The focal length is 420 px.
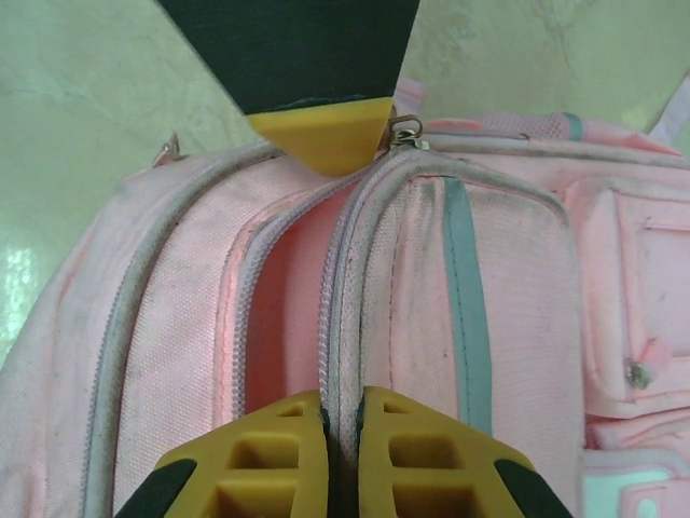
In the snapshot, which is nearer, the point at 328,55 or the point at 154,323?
the point at 328,55

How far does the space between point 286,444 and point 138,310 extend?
0.179 feet

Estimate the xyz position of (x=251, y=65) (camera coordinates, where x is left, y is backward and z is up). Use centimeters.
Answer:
(1.6, -6.9, 3.2)

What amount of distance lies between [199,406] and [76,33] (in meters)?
0.28

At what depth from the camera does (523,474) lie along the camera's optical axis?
60 mm

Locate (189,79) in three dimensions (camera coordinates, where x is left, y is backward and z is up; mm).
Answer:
(104, -277, 118)

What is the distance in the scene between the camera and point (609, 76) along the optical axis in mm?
383

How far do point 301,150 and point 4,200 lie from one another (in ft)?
0.76

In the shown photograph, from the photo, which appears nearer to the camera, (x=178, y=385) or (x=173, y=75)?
(x=178, y=385)

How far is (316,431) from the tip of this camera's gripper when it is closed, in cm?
2.4

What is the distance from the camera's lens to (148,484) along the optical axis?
0.188 ft

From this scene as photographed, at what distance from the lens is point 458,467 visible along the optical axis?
0.06 m

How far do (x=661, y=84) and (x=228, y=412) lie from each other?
0.49 meters

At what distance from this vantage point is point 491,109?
1.112ft

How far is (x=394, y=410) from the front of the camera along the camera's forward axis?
8.1 centimetres

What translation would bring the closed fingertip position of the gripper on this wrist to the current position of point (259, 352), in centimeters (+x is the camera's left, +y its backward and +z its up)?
(2.1, -0.5, 1.4)

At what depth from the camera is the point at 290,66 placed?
0.07 m

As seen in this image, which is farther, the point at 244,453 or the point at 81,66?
the point at 81,66

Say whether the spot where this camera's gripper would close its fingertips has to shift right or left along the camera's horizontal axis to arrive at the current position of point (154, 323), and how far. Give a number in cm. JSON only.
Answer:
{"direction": "left", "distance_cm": 4.7}

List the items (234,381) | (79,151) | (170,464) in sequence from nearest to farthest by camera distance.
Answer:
(170,464) < (234,381) < (79,151)

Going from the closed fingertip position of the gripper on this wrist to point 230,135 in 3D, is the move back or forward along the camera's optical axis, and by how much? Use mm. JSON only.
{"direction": "forward", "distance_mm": 181}

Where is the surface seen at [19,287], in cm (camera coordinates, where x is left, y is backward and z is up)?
(17.4, -22.2, -1.6)

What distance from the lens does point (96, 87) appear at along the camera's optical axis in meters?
0.26

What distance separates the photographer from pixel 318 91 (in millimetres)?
71

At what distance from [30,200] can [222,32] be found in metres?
0.23

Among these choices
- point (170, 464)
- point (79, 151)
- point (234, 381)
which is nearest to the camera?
point (170, 464)
